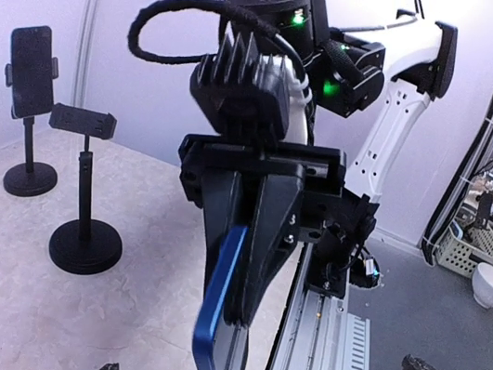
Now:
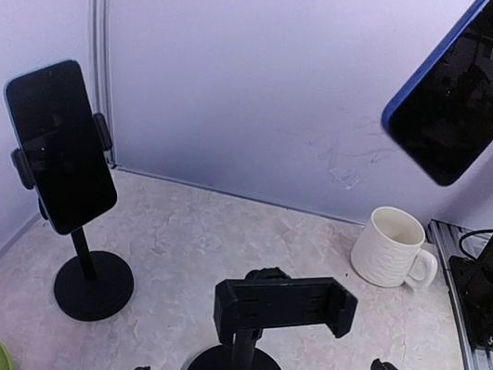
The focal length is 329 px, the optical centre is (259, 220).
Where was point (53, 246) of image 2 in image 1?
[14, 159]
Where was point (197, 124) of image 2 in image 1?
[140, 103]
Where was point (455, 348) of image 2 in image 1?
[285, 281]
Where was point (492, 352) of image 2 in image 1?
[327, 298]
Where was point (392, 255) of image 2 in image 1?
hidden
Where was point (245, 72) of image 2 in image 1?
[177, 66]
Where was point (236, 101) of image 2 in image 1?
[168, 88]
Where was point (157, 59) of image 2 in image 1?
[122, 52]
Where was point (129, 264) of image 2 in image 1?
[58, 175]
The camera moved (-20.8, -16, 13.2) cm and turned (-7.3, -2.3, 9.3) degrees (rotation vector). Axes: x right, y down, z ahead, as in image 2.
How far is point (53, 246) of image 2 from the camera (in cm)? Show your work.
In image 1: (14, 159)
Lens distortion: too large to triangulate
Depth by eye ≈ 43.9 cm
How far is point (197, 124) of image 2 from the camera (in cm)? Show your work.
In image 1: (140, 103)
Lens distortion: too large to triangulate
Depth by eye ≈ 61.5 cm
